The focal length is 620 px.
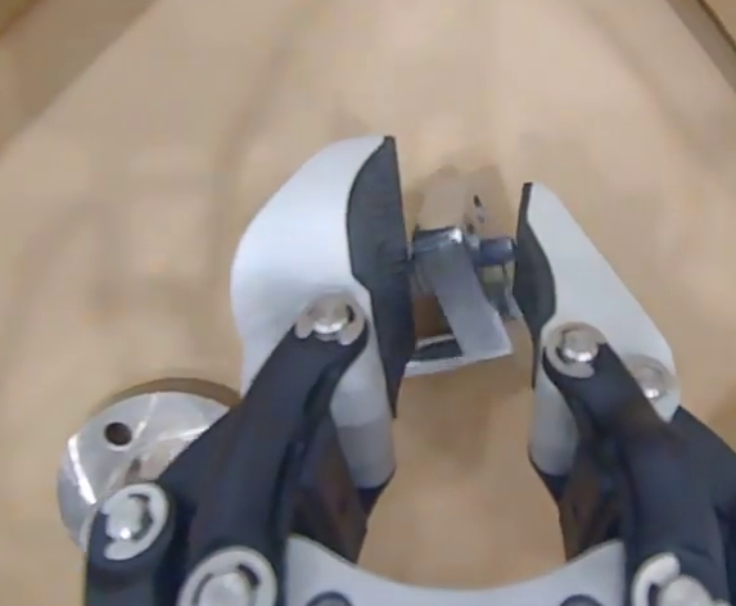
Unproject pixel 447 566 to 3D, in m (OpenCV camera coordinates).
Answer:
(0.021, 0.070, 0.174)

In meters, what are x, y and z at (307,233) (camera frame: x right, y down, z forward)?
(-0.010, -0.011, 0.100)

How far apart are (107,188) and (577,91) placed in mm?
112

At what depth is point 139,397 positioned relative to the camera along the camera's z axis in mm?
159

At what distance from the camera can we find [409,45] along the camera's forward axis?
13.2cm

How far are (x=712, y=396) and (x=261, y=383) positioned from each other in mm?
125

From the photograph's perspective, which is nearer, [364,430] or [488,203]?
[364,430]

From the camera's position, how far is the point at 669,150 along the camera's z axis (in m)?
0.138

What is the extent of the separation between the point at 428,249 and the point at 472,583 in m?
0.103

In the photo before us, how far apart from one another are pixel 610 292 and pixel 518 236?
0.078 ft

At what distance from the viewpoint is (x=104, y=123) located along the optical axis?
141mm

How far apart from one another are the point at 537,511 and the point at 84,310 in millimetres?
125

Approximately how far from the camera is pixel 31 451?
168mm

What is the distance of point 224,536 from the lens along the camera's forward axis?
2.90 inches

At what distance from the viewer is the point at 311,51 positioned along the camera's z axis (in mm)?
134

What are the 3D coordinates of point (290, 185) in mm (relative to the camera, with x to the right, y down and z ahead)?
(-13, -20, 107)

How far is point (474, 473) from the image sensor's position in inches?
6.54

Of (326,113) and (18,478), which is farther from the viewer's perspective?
(18,478)

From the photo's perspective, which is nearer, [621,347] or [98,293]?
[621,347]

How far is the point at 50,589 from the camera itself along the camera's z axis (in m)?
0.181

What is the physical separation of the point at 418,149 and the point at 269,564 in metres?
0.096

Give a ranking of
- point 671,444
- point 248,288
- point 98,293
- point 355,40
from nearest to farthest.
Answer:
point 671,444 < point 248,288 < point 355,40 < point 98,293

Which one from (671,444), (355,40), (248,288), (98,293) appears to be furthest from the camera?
(98,293)
